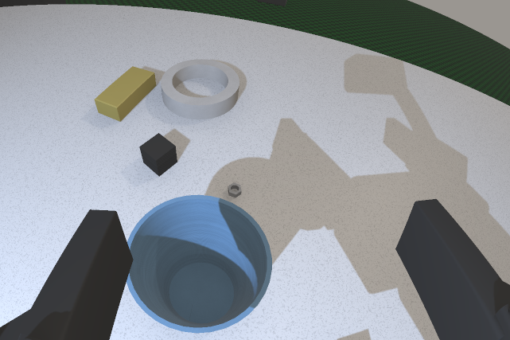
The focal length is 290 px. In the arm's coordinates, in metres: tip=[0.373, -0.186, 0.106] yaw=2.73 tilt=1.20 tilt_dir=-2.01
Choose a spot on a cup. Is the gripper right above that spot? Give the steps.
Cup: pixel (198, 263)
Going straight down, the gripper lands at: (238, 308)
Error right in the image ≈ -0.031 m
Error up in the image ≈ 0.050 m
Image right, in the arm's axes = (cos(yaw), sin(yaw)) = (cos(2.73), sin(2.73)) = (-0.916, 0.400)
Image up, in the arm's axes = (-sin(yaw), cos(yaw)) = (-0.400, -0.916)
Move = error right × image right + error up × image up = -0.031 × (-0.916, 0.400) + 0.050 × (-0.400, -0.916) = (0.008, -0.058) m
Goal = tip + move = (0.373, -0.186) + (0.008, -0.058) = (0.381, -0.244) m
Distance to move = √(0.008² + (-0.058)²) = 0.059 m
Lined up (within 0.02 m)? 0.059 ≥ 0.02, so no
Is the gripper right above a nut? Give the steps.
Nut: pixel (236, 187)
Going straight down, the gripper lands at: (238, 308)
Error right in the image ≈ 0.005 m
Error up in the image ≈ 0.134 m
Image right, in the arm's axes = (cos(yaw), sin(yaw)) = (cos(2.73), sin(2.73)) = (-0.916, 0.400)
Image up, in the arm's axes = (-sin(yaw), cos(yaw)) = (-0.400, -0.916)
Move = error right × image right + error up × image up = 0.005 × (-0.916, 0.400) + 0.134 × (-0.400, -0.916) = (-0.058, -0.121) m
Goal = tip + move = (0.373, -0.186) + (-0.058, -0.121) = (0.315, -0.307) m
Distance to move = √((-0.058)² + (-0.121)²) = 0.134 m
Lined up (within 0.02 m)? 0.134 ≥ 0.02, so no
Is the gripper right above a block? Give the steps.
Block: pixel (125, 93)
Going straight down, the gripper lands at: (238, 308)
Error right in the image ≈ -0.140 m
Error up in the image ≈ 0.253 m
Image right, in the arm's axes = (cos(yaw), sin(yaw)) = (cos(2.73), sin(2.73)) = (-0.916, 0.400)
Image up, in the arm's axes = (-sin(yaw), cos(yaw)) = (-0.400, -0.916)
Move = error right × image right + error up × image up = -0.140 × (-0.916, 0.400) + 0.253 × (-0.400, -0.916) = (0.027, -0.288) m
Goal = tip + move = (0.373, -0.186) + (0.027, -0.288) = (0.400, -0.474) m
Distance to move = √(0.027² + (-0.288)²) = 0.289 m
Lined up (within 0.02 m)? 0.289 ≥ 0.02, so no
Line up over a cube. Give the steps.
Cube: pixel (158, 154)
Going straight down, the gripper lands at: (238, 308)
Error right in the image ≈ -0.077 m
Error up in the image ≈ 0.154 m
Image right, in the arm's axes = (cos(yaw), sin(yaw)) = (cos(2.73), sin(2.73)) = (-0.916, 0.400)
Image up, in the arm's axes = (-sin(yaw), cos(yaw)) = (-0.400, -0.916)
Move = error right × image right + error up × image up = -0.077 × (-0.916, 0.400) + 0.154 × (-0.400, -0.916) = (0.009, -0.172) m
Goal = tip + move = (0.373, -0.186) + (0.009, -0.172) = (0.382, -0.358) m
Distance to move = √(0.009² + (-0.172)²) = 0.172 m
Lined up before moving (within 0.02 m)? 0.172 ≥ 0.02, so no
